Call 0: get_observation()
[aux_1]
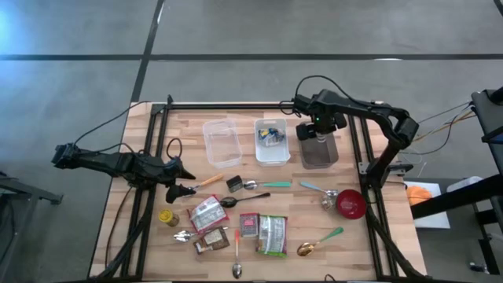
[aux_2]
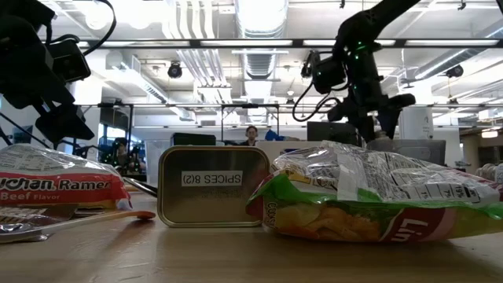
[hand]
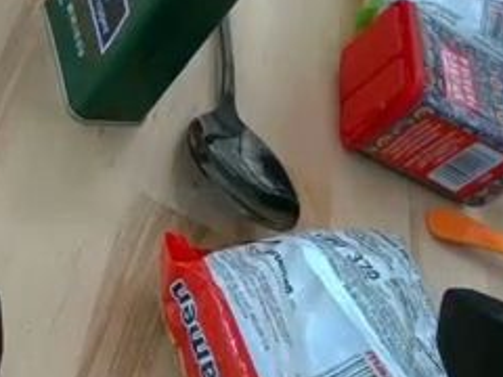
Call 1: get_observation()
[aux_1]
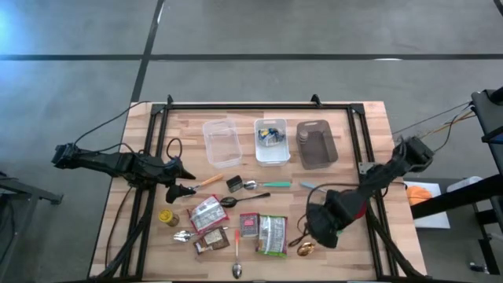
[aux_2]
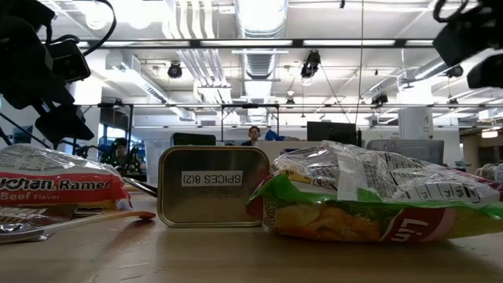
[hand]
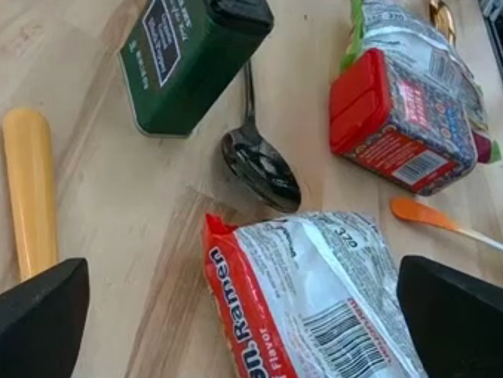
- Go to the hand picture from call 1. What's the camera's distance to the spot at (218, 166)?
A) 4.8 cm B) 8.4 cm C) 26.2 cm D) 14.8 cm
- C
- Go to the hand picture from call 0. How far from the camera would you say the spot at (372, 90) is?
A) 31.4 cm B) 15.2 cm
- A
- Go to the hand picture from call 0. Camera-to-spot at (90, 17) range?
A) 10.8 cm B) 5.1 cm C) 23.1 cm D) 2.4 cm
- C
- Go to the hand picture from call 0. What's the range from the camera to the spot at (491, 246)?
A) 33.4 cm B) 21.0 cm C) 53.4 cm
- A
